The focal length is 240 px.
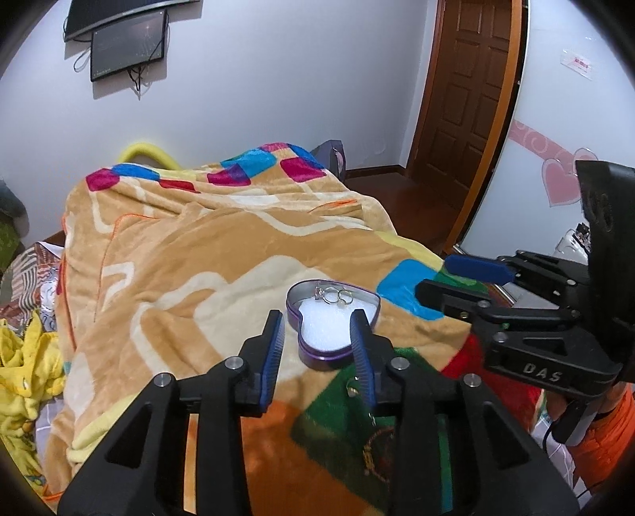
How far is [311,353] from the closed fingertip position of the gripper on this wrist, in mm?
94

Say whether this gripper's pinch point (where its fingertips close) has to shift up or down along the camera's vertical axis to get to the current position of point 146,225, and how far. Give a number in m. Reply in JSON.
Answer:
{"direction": "up", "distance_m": 0.095}

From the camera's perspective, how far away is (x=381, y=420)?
0.585 feet

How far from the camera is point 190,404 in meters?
0.064

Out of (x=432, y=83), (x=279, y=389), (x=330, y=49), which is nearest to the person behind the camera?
(x=279, y=389)

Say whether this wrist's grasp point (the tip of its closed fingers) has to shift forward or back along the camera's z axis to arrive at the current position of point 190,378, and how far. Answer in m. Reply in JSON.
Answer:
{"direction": "back", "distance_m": 0.058}

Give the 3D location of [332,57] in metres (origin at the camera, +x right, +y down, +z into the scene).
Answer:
(0.093, -1.235, 1.151)

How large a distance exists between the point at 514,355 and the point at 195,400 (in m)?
0.125

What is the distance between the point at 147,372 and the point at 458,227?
1360 mm

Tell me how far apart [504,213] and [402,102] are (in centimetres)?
132.3

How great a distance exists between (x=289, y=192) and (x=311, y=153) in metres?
0.969

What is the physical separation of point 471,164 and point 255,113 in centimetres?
153.5

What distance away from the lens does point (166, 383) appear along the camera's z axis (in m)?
0.063

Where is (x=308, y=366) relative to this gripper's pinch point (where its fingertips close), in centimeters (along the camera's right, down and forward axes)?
(-0.8, 7.3, 8.9)

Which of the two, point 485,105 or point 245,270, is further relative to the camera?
point 485,105

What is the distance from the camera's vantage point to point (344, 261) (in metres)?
0.340

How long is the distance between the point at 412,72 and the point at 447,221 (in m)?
1.275

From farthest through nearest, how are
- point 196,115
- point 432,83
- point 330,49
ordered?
point 432,83 > point 330,49 > point 196,115

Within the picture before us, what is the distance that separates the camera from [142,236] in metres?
0.366

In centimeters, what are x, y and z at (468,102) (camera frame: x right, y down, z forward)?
(110.6, -112.4, 127.2)

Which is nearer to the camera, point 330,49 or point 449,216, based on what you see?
point 330,49

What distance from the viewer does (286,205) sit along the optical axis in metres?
0.569

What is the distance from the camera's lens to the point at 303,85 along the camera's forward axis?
1.210m

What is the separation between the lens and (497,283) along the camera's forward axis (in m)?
0.144

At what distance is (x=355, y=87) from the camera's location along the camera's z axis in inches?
54.21

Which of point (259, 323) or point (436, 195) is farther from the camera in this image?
point (436, 195)

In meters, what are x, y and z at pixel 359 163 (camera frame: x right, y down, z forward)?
(0.342, -0.755, 1.877)
